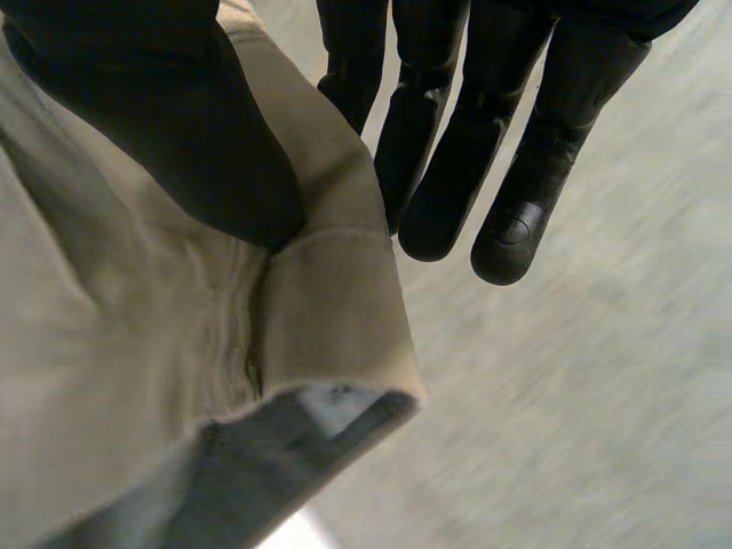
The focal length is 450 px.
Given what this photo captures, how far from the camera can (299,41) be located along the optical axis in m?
0.86
